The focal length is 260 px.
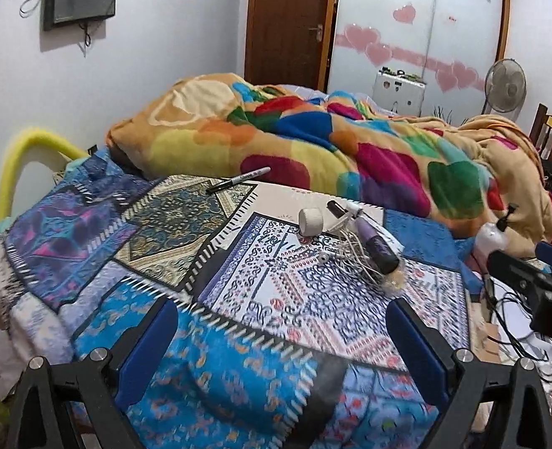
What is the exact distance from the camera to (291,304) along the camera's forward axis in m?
0.27

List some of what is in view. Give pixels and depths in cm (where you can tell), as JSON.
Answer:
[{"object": "purple tube", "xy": [379, 246], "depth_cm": 28.2}, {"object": "yellow foam tube", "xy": [12, 158]}, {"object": "black marker", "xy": [237, 180], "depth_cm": 44.9}, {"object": "white tape roll", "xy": [311, 220], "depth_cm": 32.9}, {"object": "bright multicoloured blanket", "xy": [322, 147], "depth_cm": 50.7}, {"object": "small dark bottle", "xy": [337, 208], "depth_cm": 38.8}]

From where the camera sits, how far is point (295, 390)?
19.5cm

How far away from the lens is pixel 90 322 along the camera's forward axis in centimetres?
22.2

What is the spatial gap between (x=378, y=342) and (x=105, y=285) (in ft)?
1.07

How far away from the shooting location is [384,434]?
167 mm

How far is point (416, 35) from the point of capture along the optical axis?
4.538 feet

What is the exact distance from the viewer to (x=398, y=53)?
1527 millimetres

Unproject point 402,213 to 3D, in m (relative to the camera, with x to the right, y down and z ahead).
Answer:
(0.217, -0.020, 0.403)

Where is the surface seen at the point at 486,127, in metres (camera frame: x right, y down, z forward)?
(0.702, -0.331, 0.597)

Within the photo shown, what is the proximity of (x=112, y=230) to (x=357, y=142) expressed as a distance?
477 millimetres

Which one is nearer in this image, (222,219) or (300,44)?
(222,219)

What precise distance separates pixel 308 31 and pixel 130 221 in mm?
2611

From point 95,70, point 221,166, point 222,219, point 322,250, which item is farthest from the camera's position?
point 95,70

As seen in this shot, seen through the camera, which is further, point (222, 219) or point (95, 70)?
point (95, 70)

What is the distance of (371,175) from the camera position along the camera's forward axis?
468mm

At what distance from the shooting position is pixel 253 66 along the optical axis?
241.2 cm
